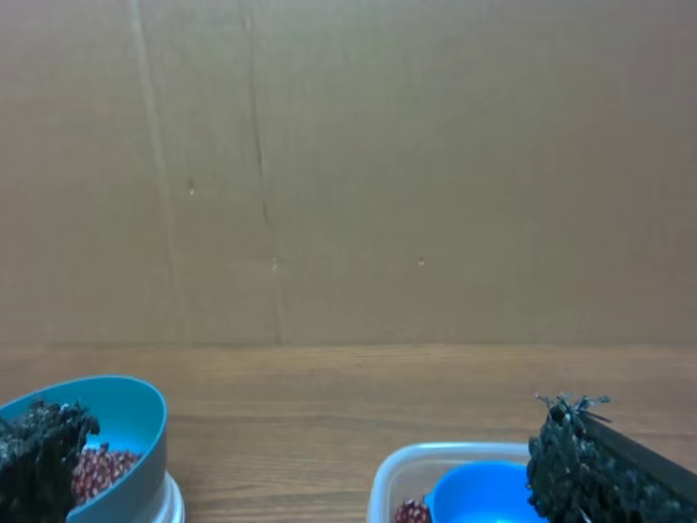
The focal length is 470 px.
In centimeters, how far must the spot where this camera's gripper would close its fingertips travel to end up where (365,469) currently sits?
35.7

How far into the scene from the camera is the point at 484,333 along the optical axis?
615mm

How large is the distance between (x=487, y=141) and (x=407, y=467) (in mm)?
372

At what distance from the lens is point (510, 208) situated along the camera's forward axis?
0.565 metres

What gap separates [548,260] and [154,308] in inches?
20.71

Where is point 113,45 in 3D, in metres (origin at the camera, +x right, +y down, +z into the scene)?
(-0.288, -0.266, 0.555)

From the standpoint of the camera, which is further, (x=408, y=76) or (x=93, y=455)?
(x=408, y=76)

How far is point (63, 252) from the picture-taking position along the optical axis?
647mm

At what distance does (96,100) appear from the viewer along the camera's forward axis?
0.577 meters

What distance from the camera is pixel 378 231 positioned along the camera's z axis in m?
0.590

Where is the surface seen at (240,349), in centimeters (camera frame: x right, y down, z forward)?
(-15.1, 12.2, 64.7)

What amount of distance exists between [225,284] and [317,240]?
14.4 cm

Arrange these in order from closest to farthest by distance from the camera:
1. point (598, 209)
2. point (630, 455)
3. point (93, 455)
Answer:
1. point (630, 455)
2. point (93, 455)
3. point (598, 209)

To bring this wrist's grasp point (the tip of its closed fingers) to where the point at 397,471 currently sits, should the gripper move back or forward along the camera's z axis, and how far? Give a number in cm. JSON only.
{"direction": "forward", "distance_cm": 22.9}

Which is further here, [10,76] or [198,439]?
[10,76]

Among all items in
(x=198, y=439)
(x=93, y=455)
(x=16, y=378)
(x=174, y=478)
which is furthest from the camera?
(x=16, y=378)

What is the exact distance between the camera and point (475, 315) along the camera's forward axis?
1.998ft

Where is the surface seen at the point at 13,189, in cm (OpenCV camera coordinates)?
(-47.2, -10.2, 62.6)

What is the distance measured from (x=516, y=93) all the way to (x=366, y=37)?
17.6cm

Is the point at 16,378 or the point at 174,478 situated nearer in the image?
the point at 174,478

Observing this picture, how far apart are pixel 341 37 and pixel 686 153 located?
394 millimetres

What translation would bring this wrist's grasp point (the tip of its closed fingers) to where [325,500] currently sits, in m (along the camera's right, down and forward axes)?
(-0.012, 0.163, 0.294)

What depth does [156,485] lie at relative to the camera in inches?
12.71

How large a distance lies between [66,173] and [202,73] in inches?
9.46

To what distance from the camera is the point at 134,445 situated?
390 millimetres

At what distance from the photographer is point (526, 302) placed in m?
0.597

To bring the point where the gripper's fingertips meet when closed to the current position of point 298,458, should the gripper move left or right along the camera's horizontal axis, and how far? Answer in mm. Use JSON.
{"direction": "left", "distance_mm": 40}
